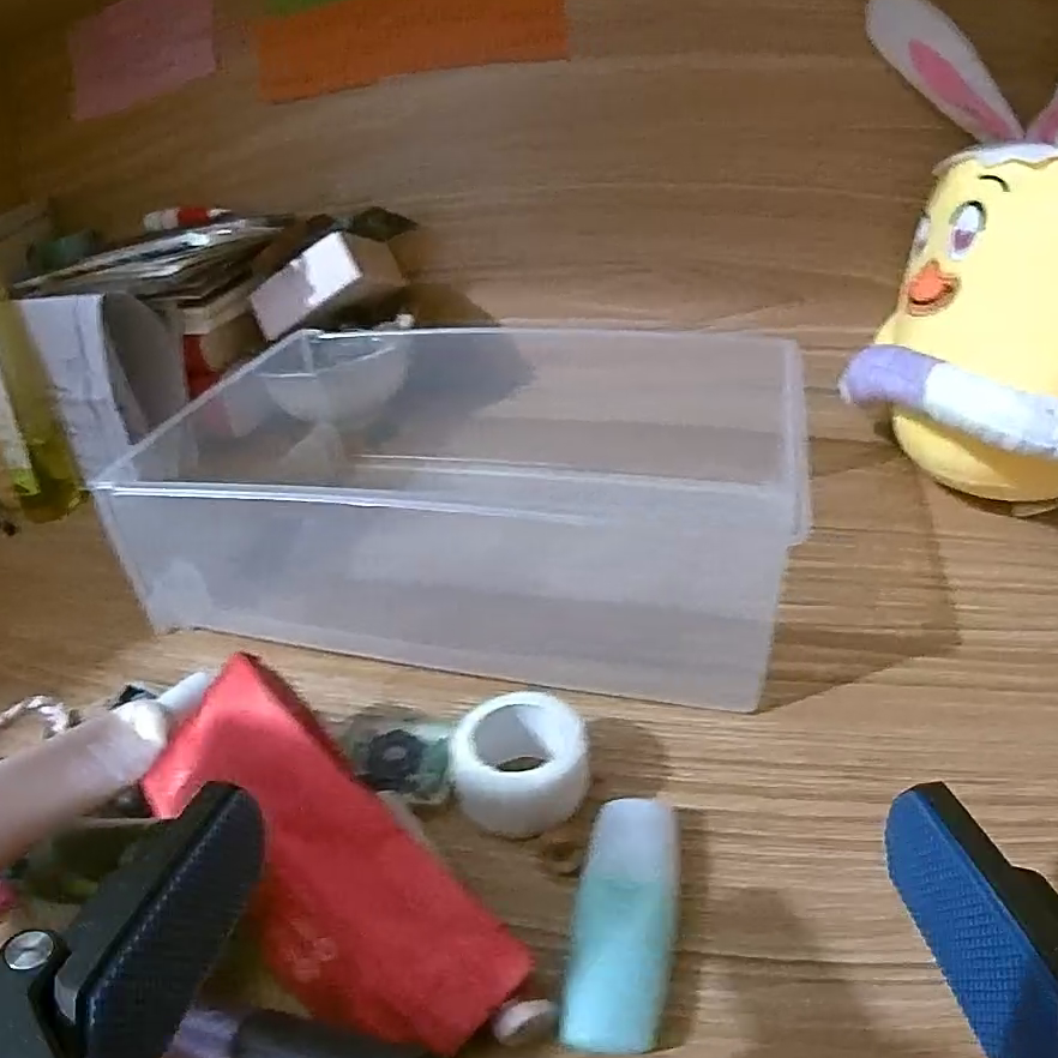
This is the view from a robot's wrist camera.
Looking through the back of a transparency of this image, is the red pouch on the left or right of the white tape roll?
right
Suppose the picture is reflected across a vertical line. Would the red pouch then sit to the right or left of the yellow chick plush?
right
To get rid of the yellow chick plush with a single half-width crop, which side should I cut away, left or right?
right
If detections are sorted by top-left-origin y in ascending order, which comes first, the yellow chick plush or the red pouch?
the yellow chick plush
Would the yellow chick plush have a bigger row number than the red pouch in an image array where row 0 is the top?
no
